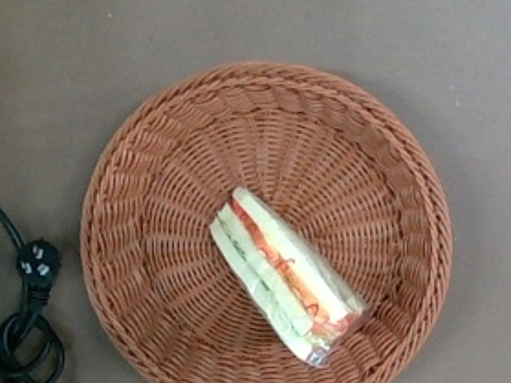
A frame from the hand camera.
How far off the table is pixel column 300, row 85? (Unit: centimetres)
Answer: 6.0 cm.
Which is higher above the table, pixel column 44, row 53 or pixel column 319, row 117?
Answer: Pixel column 319, row 117.
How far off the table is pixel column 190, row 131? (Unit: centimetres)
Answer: 1.8 cm.
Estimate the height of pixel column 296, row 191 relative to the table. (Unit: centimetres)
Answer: 1.6 cm.
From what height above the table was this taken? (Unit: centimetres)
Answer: 59.9 cm.
